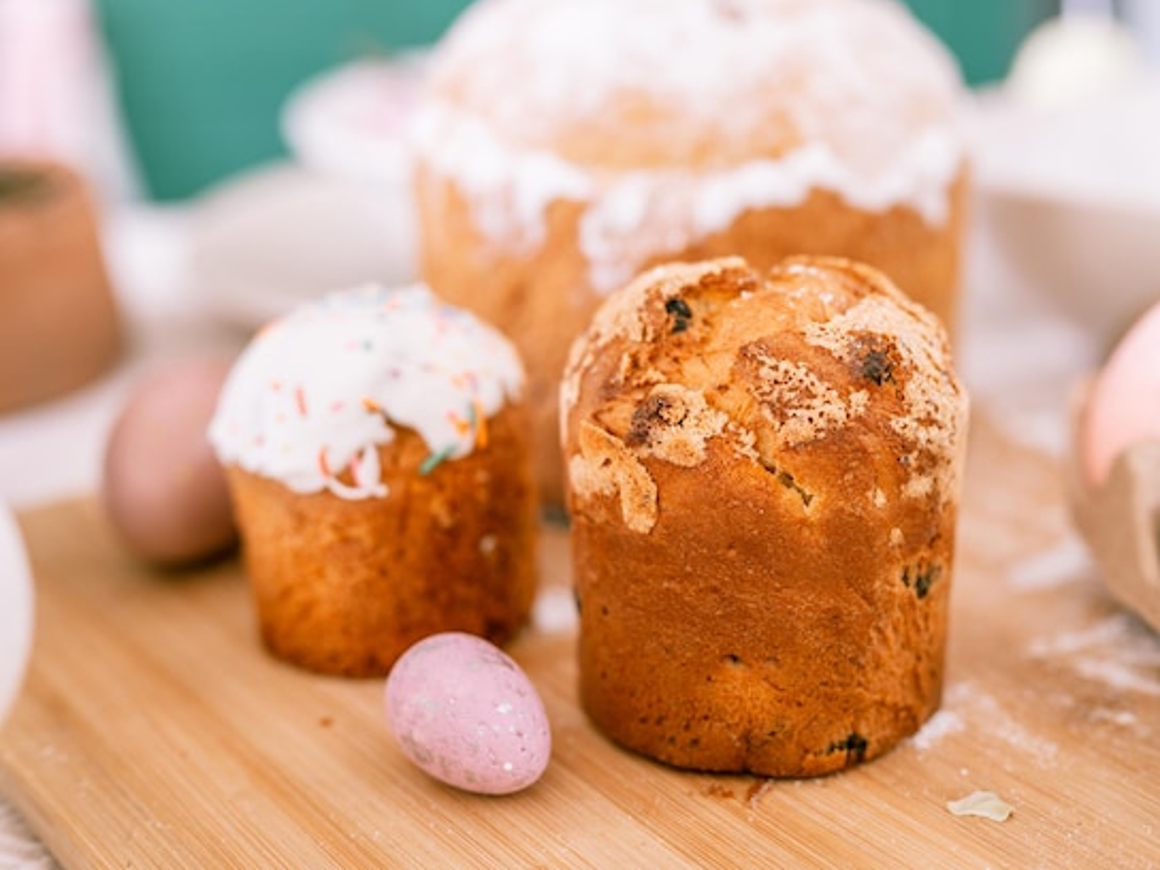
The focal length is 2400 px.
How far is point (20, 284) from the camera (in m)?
0.685
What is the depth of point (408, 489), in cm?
53.0
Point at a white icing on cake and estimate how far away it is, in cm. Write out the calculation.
Position in the image: (361, 389)
Edge pixels: (210, 427), (512, 350)
Apparent size = √((512 − 210)² + (427 − 350)²) = 312 px
Physical size ≈ 6.9 cm
Distance = focal length × physical size / apparent size = 2400 × 6.9 / 312 = 53.1 cm
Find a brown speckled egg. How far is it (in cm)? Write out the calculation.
Position in the image: (169, 468)
Edge pixels: (167, 564), (171, 365)
Apparent size = √((171 − 167)² + (564 − 365)²) = 199 px
Physical size ≈ 4.9 cm
Distance = focal length × physical size / apparent size = 2400 × 4.9 / 199 = 59.1 cm
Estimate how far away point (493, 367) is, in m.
0.540
